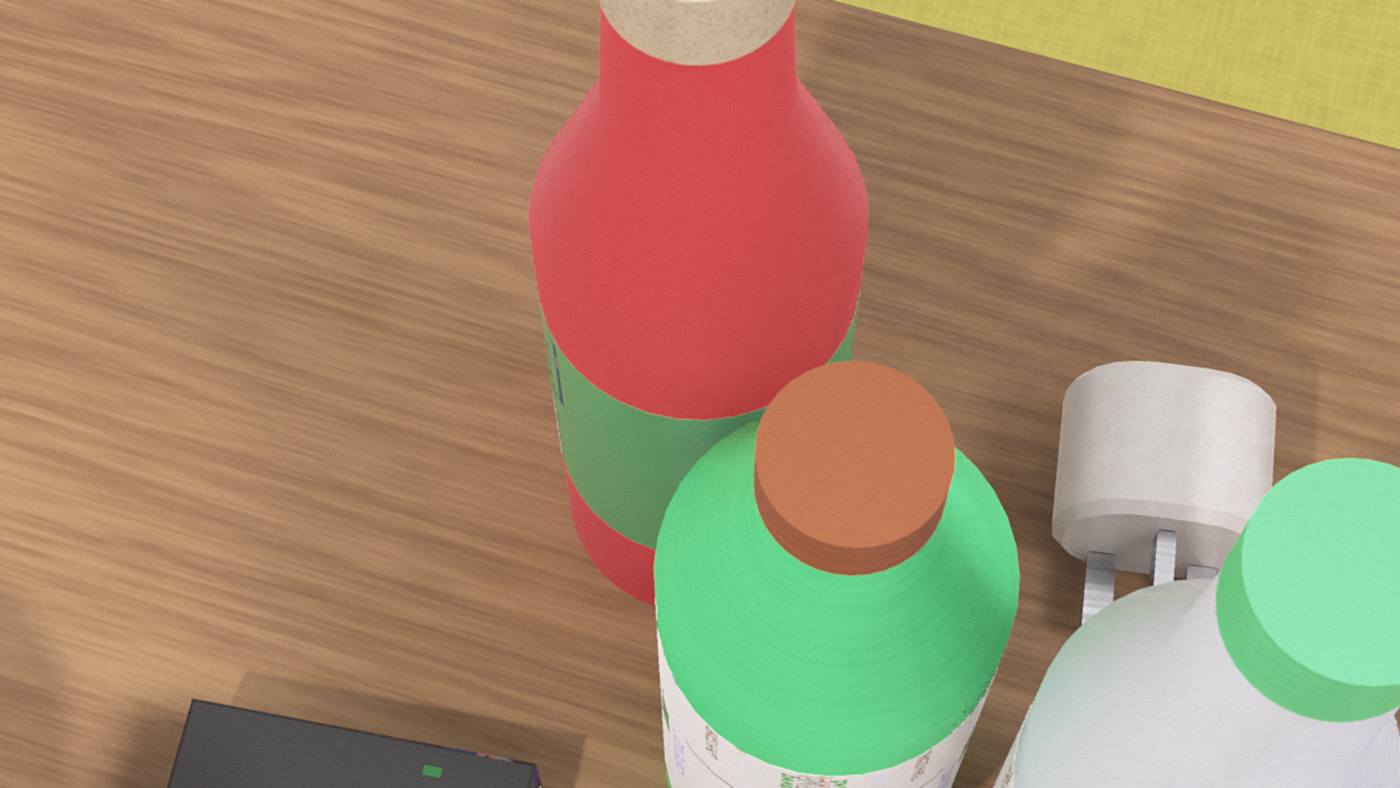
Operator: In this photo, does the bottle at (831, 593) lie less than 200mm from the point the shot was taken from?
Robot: no
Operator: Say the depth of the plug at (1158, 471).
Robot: 511mm
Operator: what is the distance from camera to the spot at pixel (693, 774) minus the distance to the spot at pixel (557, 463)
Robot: -91mm
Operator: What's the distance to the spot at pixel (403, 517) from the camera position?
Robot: 551mm
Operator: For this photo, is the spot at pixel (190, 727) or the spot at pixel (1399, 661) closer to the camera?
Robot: the spot at pixel (1399, 661)
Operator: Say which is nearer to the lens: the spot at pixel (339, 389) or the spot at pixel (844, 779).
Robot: the spot at pixel (844, 779)
